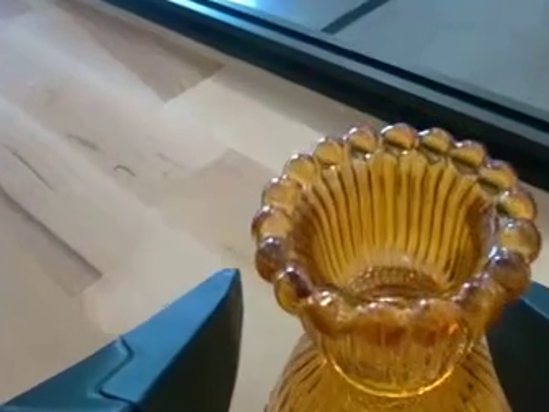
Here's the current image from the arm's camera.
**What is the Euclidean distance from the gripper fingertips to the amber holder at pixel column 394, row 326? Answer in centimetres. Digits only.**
4.7

